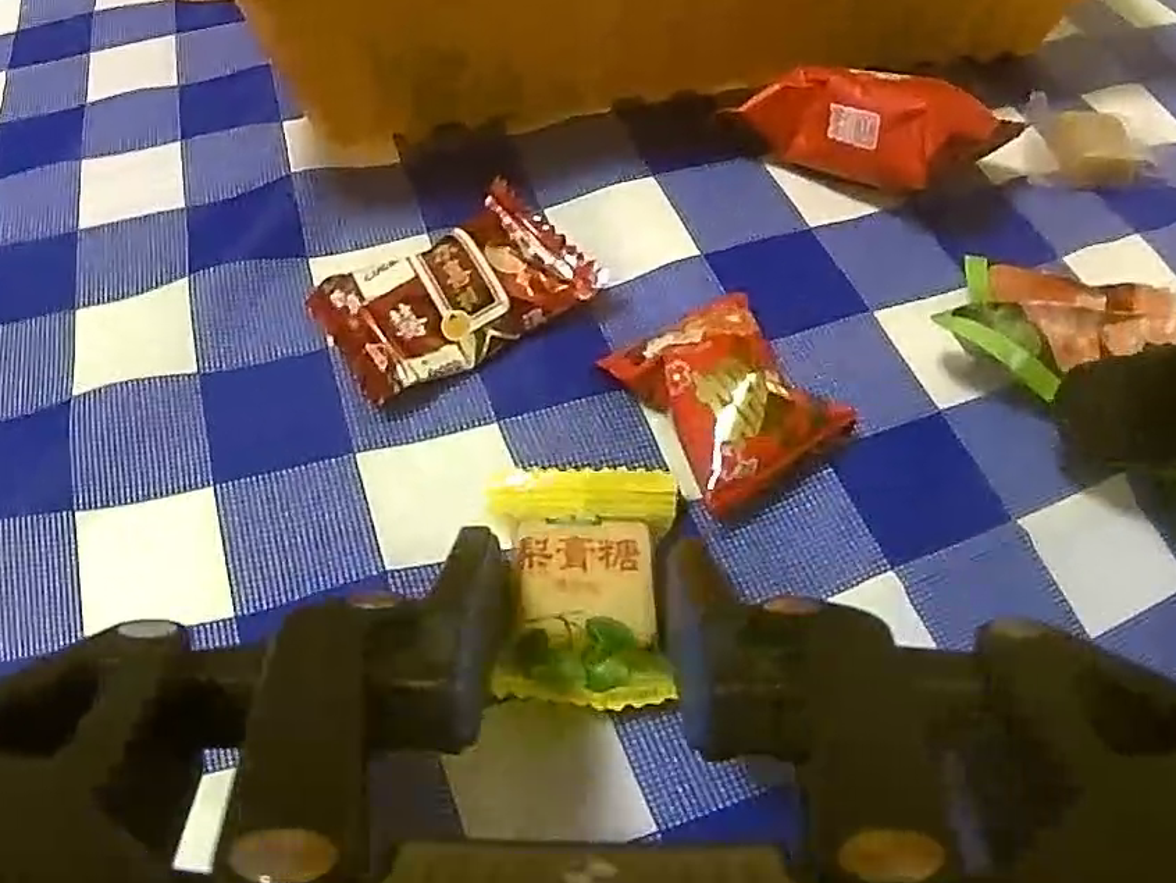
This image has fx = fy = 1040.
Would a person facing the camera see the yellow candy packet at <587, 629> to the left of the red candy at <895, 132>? no
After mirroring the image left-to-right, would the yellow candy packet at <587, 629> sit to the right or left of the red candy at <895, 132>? right
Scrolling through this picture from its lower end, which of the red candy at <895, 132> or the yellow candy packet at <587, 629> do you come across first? the yellow candy packet
